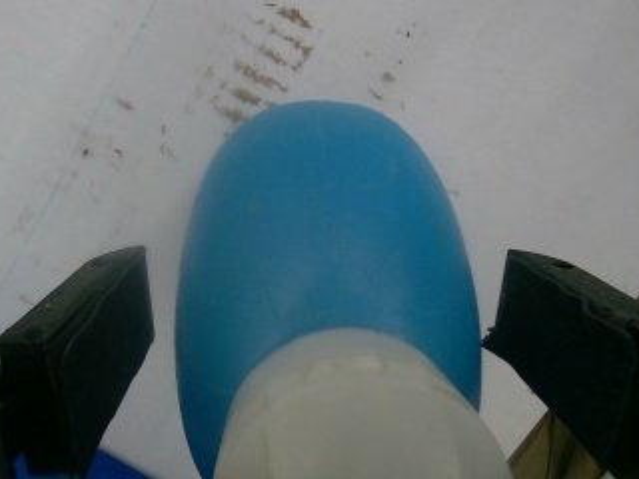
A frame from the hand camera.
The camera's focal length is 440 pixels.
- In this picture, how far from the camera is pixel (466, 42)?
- Approximately 8.8 inches
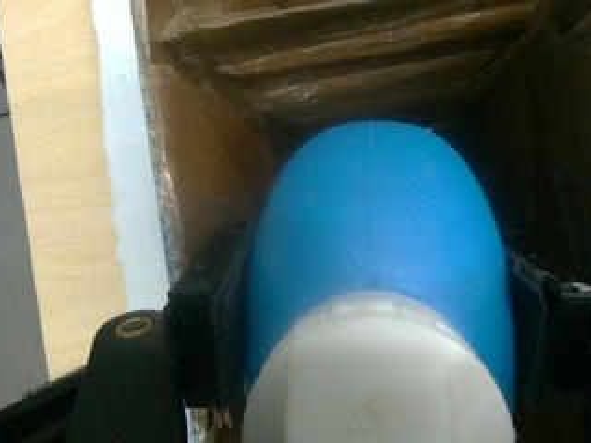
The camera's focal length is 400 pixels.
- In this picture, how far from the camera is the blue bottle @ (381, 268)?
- Approximately 2.8 inches
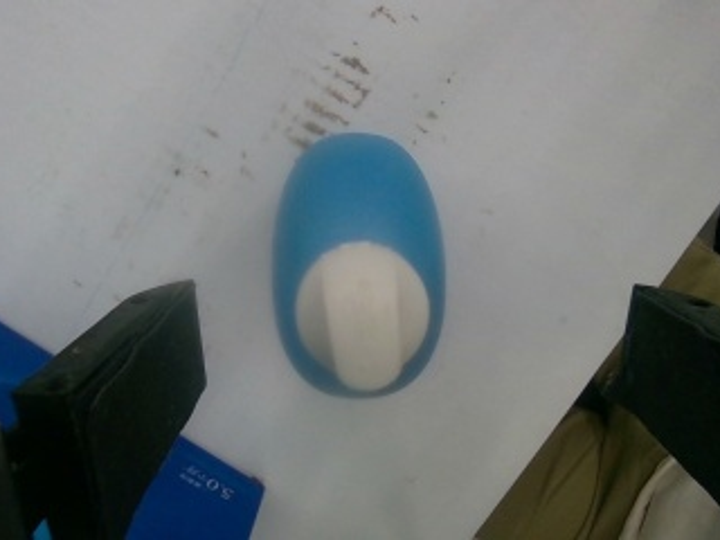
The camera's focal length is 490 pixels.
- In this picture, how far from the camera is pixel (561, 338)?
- Approximately 12.5 inches
